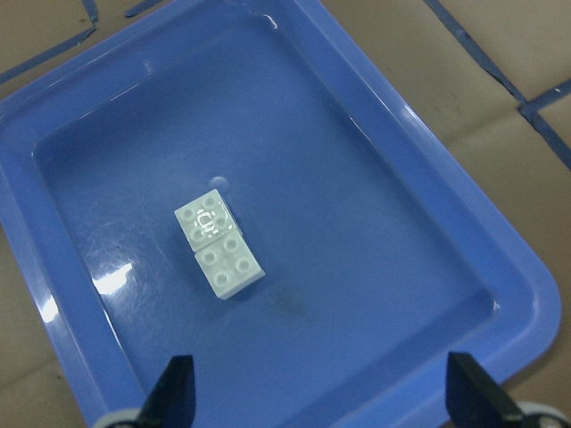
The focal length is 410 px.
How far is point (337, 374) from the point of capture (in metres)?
0.253

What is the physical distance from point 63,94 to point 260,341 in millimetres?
232

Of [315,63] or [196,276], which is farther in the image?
[315,63]

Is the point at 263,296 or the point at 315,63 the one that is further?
the point at 315,63

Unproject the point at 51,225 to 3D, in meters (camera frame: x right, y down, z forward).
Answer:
(-0.169, 0.008, 0.297)

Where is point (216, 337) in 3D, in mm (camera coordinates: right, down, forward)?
(-46, 79, 267)

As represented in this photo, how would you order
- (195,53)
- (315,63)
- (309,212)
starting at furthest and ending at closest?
(195,53)
(315,63)
(309,212)

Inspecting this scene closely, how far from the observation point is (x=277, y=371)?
0.257m

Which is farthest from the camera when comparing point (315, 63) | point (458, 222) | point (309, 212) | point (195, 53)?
point (195, 53)

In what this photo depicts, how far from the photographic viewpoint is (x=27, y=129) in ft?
1.028

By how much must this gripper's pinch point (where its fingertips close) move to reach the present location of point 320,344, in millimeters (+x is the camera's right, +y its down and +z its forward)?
(9, 24, 99)

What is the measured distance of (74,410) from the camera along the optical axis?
0.866 feet

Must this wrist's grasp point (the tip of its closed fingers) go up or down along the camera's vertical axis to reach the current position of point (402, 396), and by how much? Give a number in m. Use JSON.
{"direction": "down", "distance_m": 0.045}

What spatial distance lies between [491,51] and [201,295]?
0.896 ft

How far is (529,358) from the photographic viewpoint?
217 mm

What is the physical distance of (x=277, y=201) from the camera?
0.289 metres

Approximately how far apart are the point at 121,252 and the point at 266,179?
4.45 inches

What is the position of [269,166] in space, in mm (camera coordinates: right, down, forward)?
(-13, -34, 296)

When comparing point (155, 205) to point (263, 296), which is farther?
point (155, 205)

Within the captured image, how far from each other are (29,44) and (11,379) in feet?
0.890

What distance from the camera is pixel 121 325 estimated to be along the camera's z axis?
27.5 cm

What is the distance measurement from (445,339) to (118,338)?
0.208m

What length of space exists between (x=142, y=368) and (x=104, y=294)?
5.7 cm

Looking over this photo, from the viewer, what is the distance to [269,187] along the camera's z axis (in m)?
0.292

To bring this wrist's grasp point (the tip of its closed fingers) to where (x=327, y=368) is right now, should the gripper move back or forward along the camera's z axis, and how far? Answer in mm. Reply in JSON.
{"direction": "forward", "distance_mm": 94}

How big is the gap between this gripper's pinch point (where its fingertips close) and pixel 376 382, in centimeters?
10.8

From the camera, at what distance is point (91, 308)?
0.276 meters
